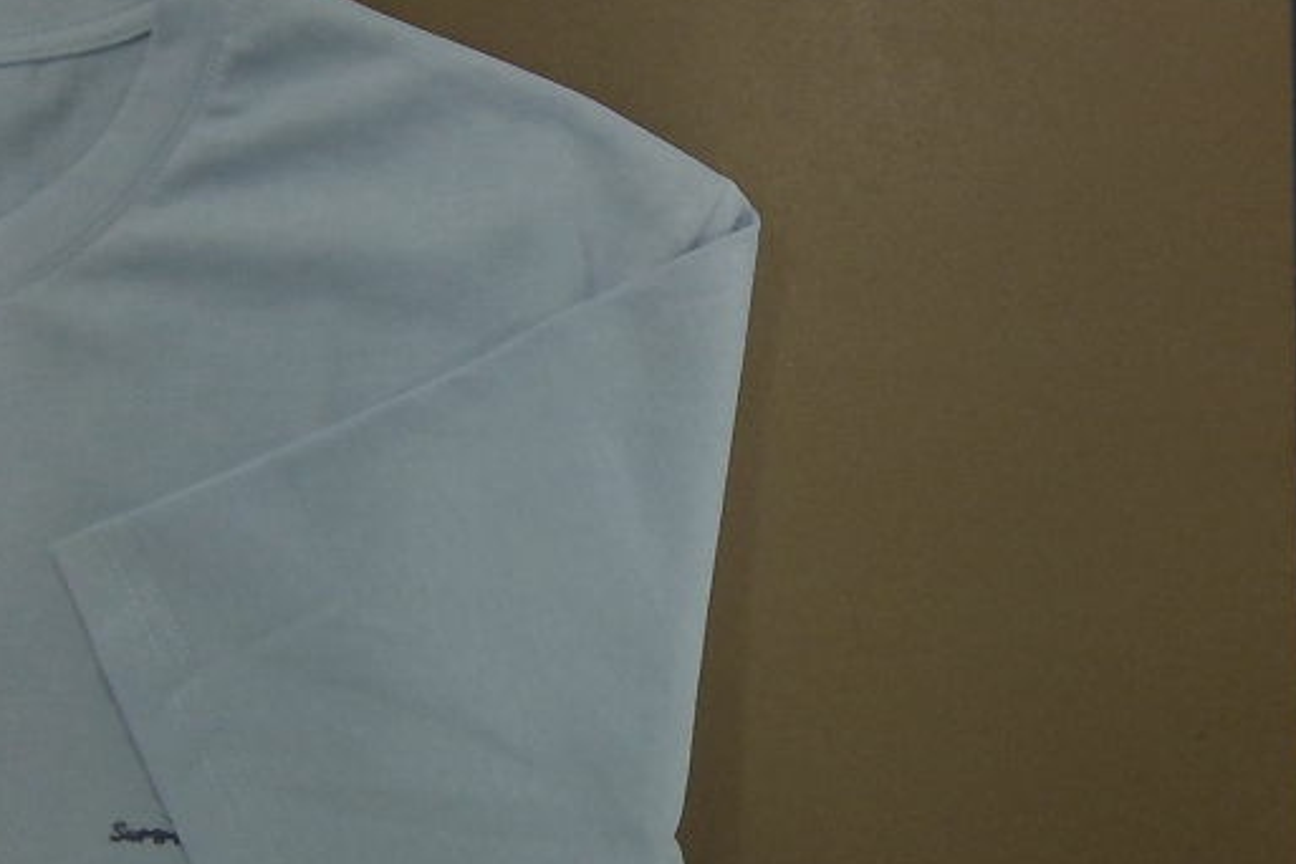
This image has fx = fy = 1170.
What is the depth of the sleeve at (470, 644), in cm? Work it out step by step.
Real size ≈ 15.6 cm
Edge pixels: (95, 648), (701, 643)
Size in pixels = sqrt((701 - 95)^2 + (648 - 643)^2) = 606 px
Distance from the camera = focal length * real size / size in pixels = 1170 * 15.6 / 606 = 30.1 cm
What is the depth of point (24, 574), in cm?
30.2
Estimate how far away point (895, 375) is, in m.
0.322
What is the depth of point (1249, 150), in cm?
33.2
